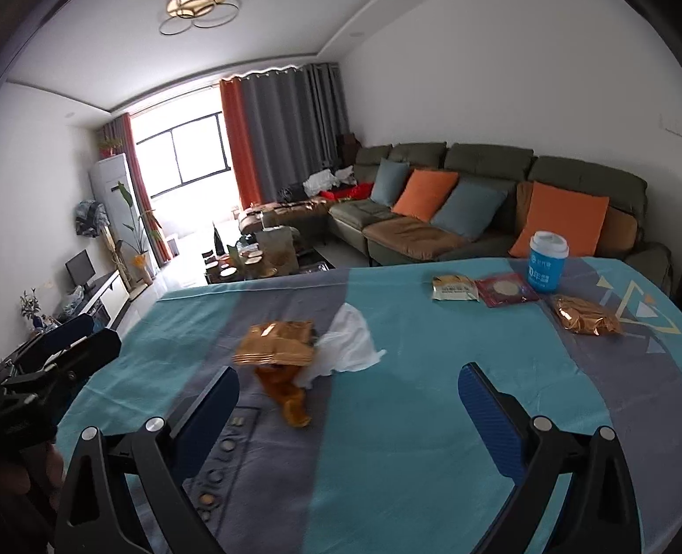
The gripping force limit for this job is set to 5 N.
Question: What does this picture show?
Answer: A gripper's jaws reach over a cloth-covered table with wrappers, a tissue and a paper cup on it, with a sofa and a bright window in the living room behind.

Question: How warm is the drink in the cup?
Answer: The photo can't show how warm it is, or whether there is any drink inside.

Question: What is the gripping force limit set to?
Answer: 5 N

Question: Which one's nearer, the red packet at (506, 288) or the gold foil wrapper at (277, 339)?
Answer: The gold foil wrapper

Question: Nearer to camera: the crumpled white tissue at (350, 341), or the point at (297, 127)?
Answer: The crumpled white tissue at (350, 341)

Question: farther from camera: the orange wrapper at (286, 396) or the point at (257, 275)?
Answer: The point at (257, 275)

Question: Let me know the depth of the blue paper cup at (546, 262). (Unit: centimeters) Round it.
Answer: Approx. 28 cm

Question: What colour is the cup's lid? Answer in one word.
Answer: White

